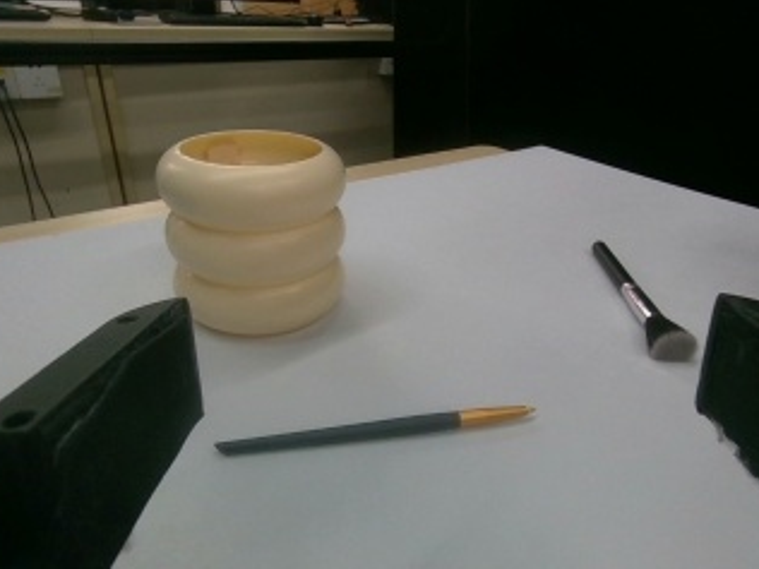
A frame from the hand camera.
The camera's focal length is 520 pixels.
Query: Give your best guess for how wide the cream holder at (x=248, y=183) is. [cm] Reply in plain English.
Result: The real width of the cream holder at (x=248, y=183) is roughly 9.7 cm.
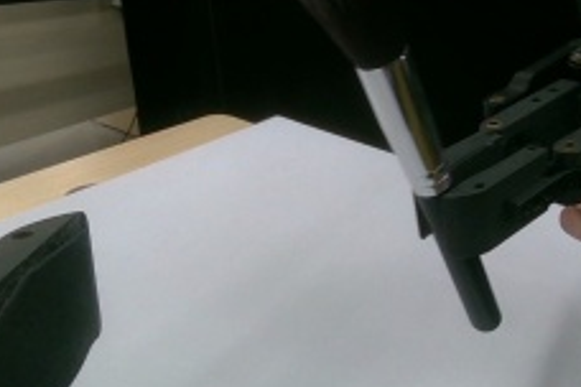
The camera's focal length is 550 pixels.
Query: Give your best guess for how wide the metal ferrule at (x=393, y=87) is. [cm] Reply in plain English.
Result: The real width of the metal ferrule at (x=393, y=87) is roughly 1.2 cm.
